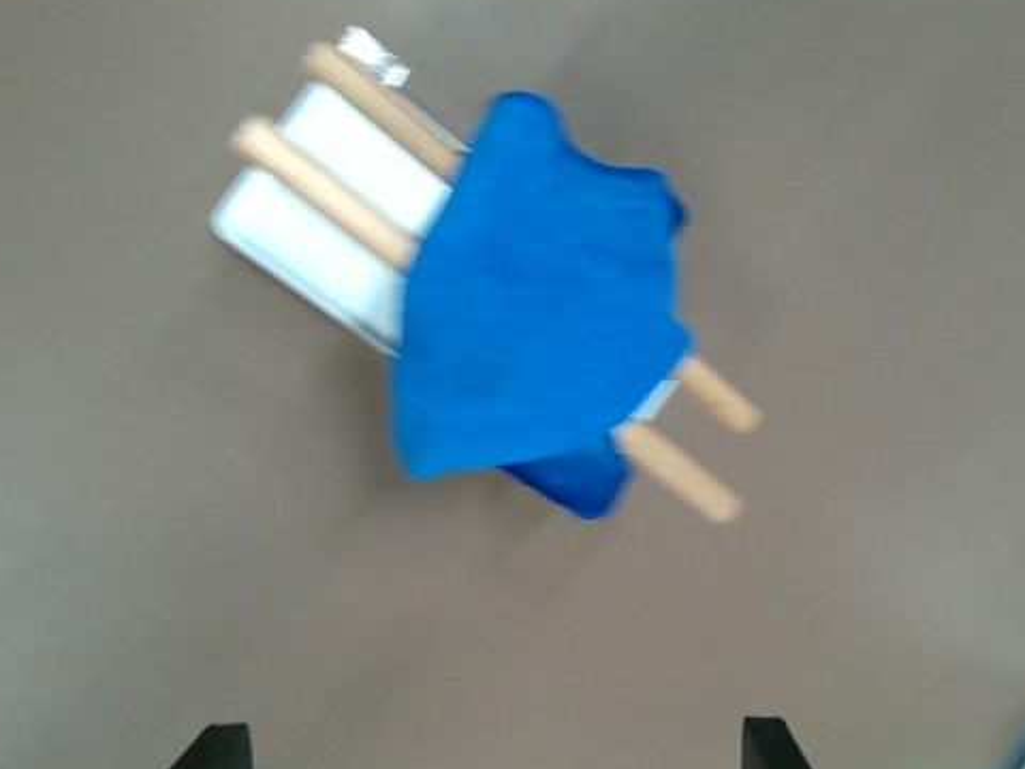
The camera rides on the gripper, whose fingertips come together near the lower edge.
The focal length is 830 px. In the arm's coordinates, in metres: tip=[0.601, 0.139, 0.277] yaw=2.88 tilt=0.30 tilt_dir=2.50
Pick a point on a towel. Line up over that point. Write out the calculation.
Towel: at (537, 295)
Spot straight below the gripper: (383, 444)
Gap right in the image ~ 0.048 m
Gap up in the image ~ 0.080 m
Image right, in the arm's axes = (cos(yaw), sin(yaw)) = (cos(2.88), sin(2.88)) = (-0.966, 0.259)
Image up, in the arm's axes = (-sin(yaw), cos(yaw)) = (-0.259, -0.966)
Move = gap right * image right + gap up * image up = 0.048 * (-0.966, 0.259) + 0.080 * (-0.259, -0.966) = (-0.067, -0.065) m
Target = tip + move = (0.601, 0.139) + (-0.067, -0.065) = (0.534, 0.074) m
Length of the move = sqrt((-0.067)**2 + (-0.065)**2) = 0.093 m
Already lined up (within 0.02 m)? 0.093 >= 0.02, so no
